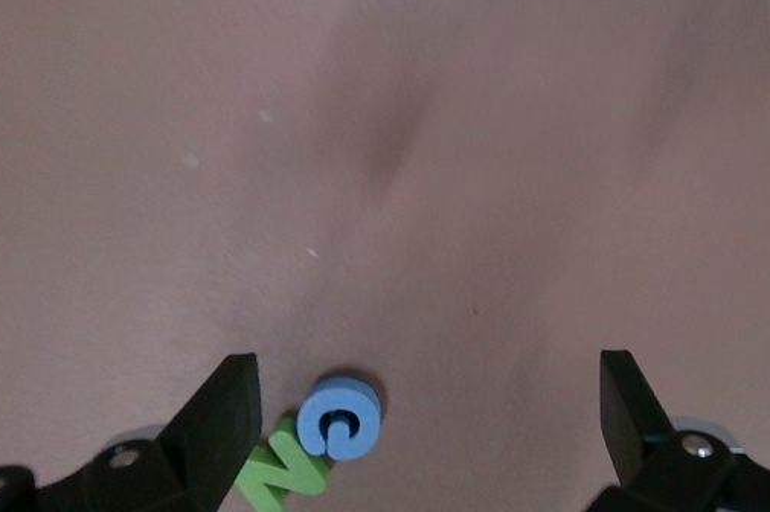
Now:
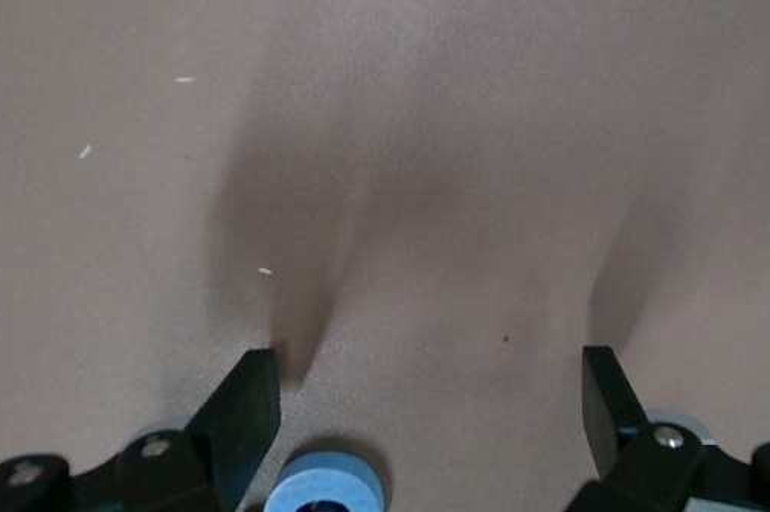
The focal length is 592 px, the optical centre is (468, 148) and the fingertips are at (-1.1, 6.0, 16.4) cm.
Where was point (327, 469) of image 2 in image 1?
[344, 389]
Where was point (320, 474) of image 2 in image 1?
[340, 392]
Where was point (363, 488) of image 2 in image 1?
[368, 403]
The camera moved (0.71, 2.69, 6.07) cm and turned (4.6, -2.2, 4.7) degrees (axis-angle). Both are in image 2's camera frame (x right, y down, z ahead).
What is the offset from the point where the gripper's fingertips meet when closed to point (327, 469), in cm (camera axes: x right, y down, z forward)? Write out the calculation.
Same point in image 1: (344, 389)
Lens distortion: small
Without the rotation = (344, 389) rotated by (-4.6, 2.2, -4.7) degrees = (386, 453)
Disparity in x = 386 - 327 = 59 px
Pixels from centre = 386 - 468 = -82 px
Depth = (focal length * move right - pixels from centre * move ahead) / disparity = (592 * 0.71 - (-82) * 6.07) / 59 = (420.32 - (-497.74)) / 59 = 918.06 / 59 = 15.6 cm
Right of the camera = (x - centre x) * depth / focal length = (327 - 468) * 15.6 / 592 = -3.7 cm
Down from the camera = (y - centre y) * depth / focal length = (469 - 148) * 15.6 / 592 = 8.5 cm
Offset = (right, down, depth) - fingertips = (-3.7, 8.5, 15.6) - (-1.1, 6.0, 16.4) = (-2.6, 2.5, -0.8) cm
Between the fingers? no
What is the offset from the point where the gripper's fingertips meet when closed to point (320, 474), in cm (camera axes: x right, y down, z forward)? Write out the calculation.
Same point in image 1: (340, 392)
Lens distortion: small
Without the rotation = (340, 392) rotated by (-4.6, 2.2, -4.7) degrees = (382, 457)
Disparity in x = 382 - 320 = 62 px
Pixels from centre = 382 - 468 = -86 px
Depth = (focal length * move right - pixels from centre * move ahead) / disparity = (592 * 0.71 - (-86) * 6.07) / 62 = (420.32 - (-522.02)) / 62 = 942.34 / 62 = 15.2 cm
Right of the camera = (x - centre x) * depth / focal length = (320 - 468) * 15.2 / 592 = -3.8 cm
Down from the camera = (y - centre y) * depth / focal length = (474 - 148) * 15.2 / 592 = 8.4 cm
Offset = (right, down, depth) - fingertips = (-3.8, 8.4, 15.2) - (-1.1, 6.0, 16.4) = (-2.7, 2.4, -1.2) cm
Between the fingers? no
